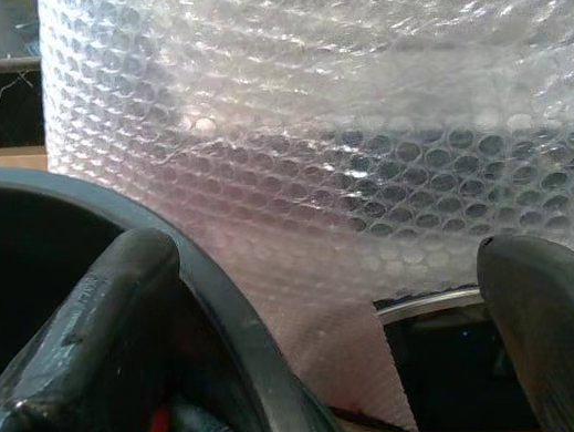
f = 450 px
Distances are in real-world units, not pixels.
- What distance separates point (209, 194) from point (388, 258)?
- ~73 millimetres
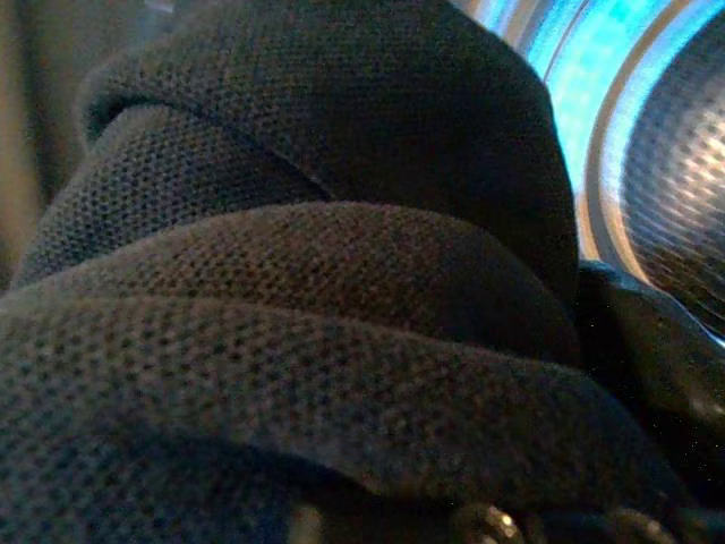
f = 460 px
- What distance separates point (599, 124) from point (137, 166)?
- ~473 millimetres
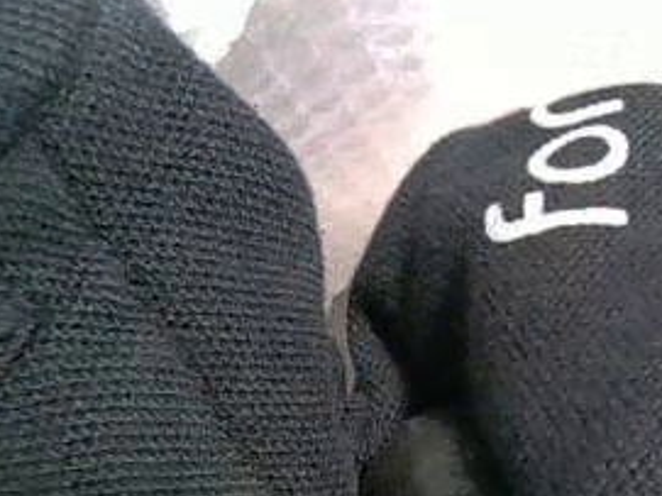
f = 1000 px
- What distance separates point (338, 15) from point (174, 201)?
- ~86 millimetres
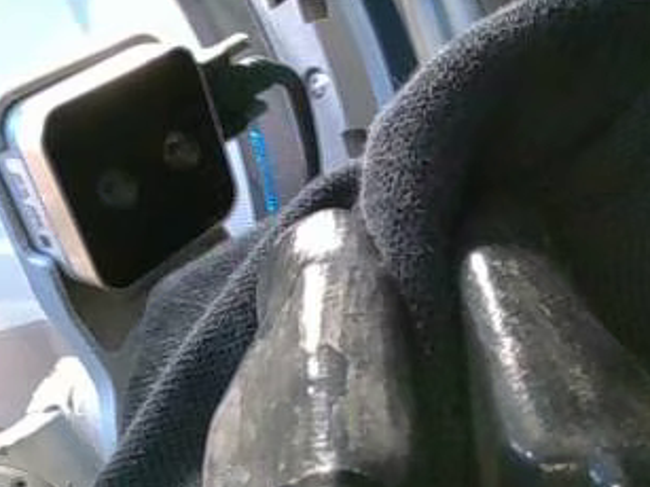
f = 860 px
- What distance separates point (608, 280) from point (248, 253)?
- ~39 millimetres
